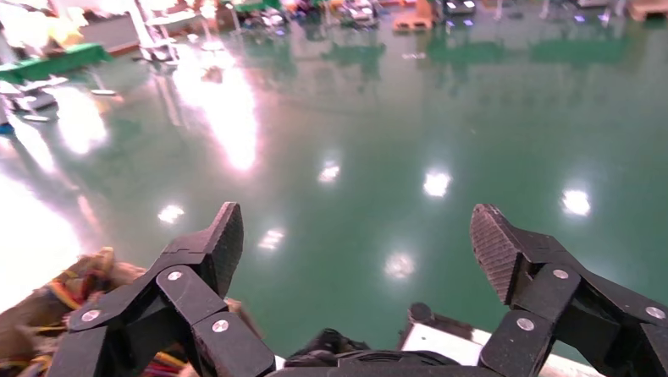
### Is the surface at (79, 259) or is the surface at (596, 344) the farther one from the camera?
The surface at (79, 259).

### The surface at (621, 310) is how far from the camera? (in cm) No need to be exact.
9 centimeters.

### How much distance lies between the surface at (43, 346) and the surface at (192, 7), point to point? (in cm) No need to be exact.
559 centimeters.

